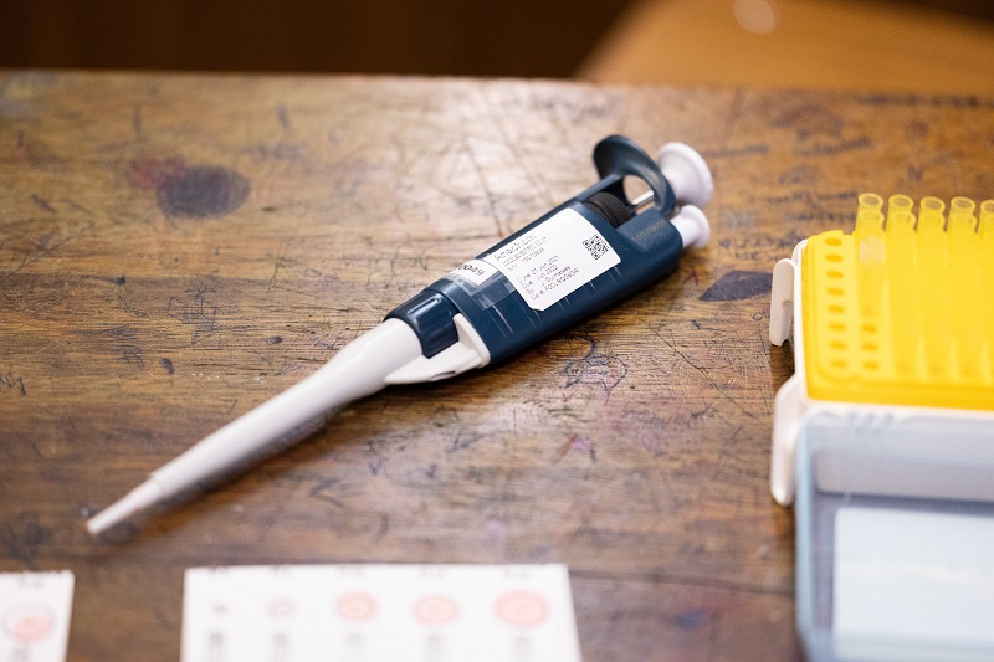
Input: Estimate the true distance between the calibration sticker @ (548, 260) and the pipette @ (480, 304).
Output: ~31 mm
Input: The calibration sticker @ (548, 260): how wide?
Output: ~26 mm
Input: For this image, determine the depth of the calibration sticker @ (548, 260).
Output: ~569 mm
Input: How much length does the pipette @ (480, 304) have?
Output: ~228 mm
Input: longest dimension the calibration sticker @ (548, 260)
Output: ~52 mm
